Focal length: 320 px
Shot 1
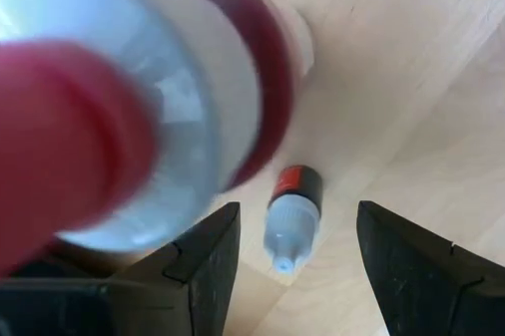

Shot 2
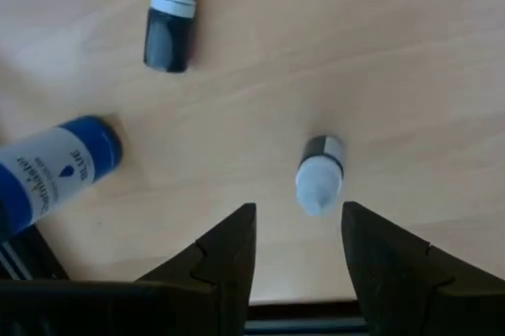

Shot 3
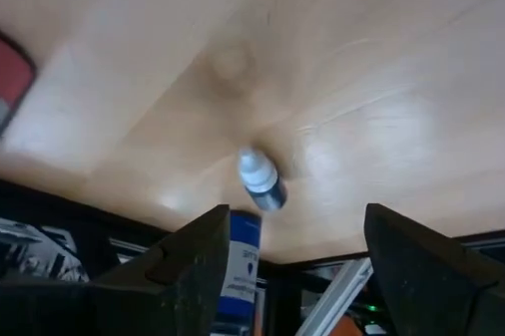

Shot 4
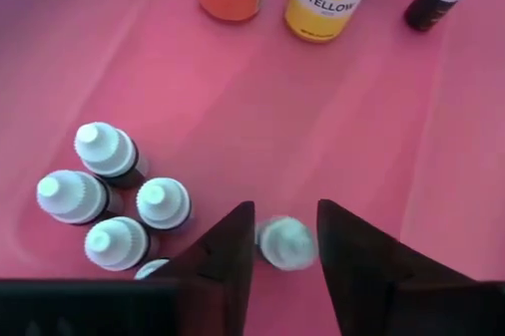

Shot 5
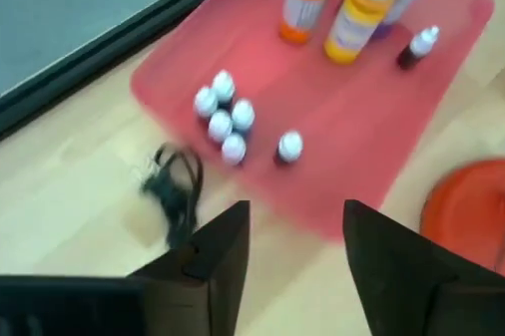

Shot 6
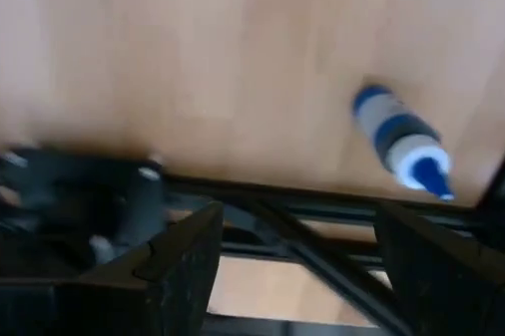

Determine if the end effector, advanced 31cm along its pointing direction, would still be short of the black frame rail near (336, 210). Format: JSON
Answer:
{"estimate": false}
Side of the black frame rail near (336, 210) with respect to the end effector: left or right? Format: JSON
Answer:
{"estimate": "right"}
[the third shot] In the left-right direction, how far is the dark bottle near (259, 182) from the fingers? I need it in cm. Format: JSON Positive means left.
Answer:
{"left_cm": 1.0}
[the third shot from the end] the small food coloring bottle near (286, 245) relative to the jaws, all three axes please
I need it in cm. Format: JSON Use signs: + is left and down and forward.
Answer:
{"left_cm": 0.1, "down_cm": 1.0, "forward_cm": -0.3}
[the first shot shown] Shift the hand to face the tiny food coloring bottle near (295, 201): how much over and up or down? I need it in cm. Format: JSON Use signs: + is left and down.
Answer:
{"left_cm": -0.2, "down_cm": -0.7}
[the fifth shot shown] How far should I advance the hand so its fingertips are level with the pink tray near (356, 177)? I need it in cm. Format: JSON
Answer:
{"estimate_cm": 16.3}
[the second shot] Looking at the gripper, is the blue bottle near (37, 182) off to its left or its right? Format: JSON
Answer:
{"estimate": "left"}
